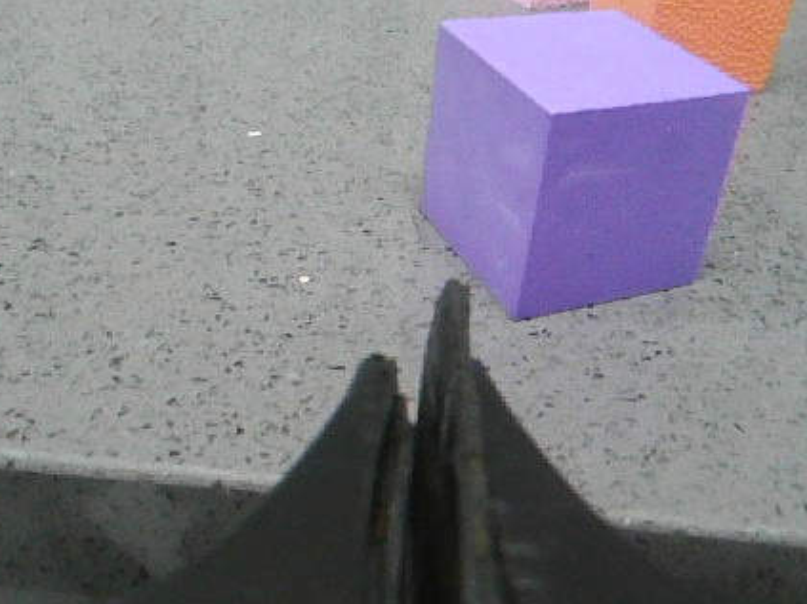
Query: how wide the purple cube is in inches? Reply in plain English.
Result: I'd put it at 3.2 inches.
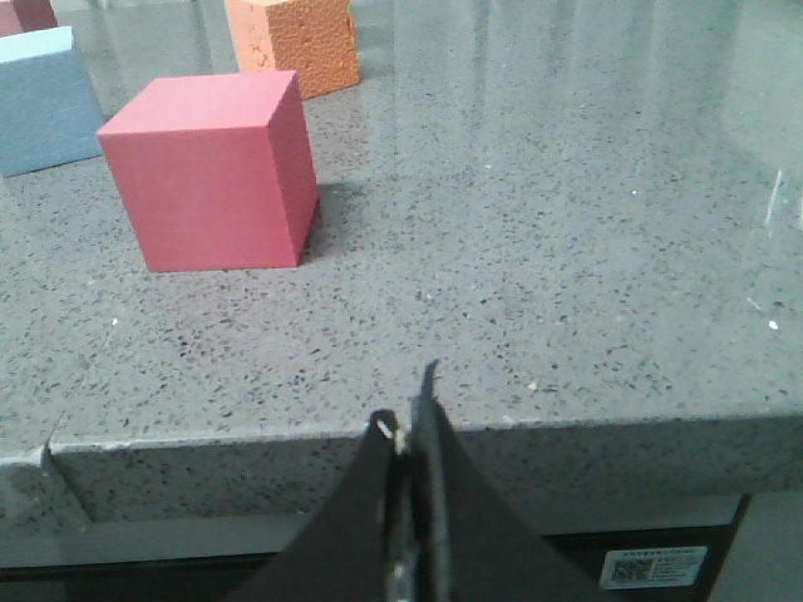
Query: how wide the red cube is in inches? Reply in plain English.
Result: I'd put it at 3.2 inches.
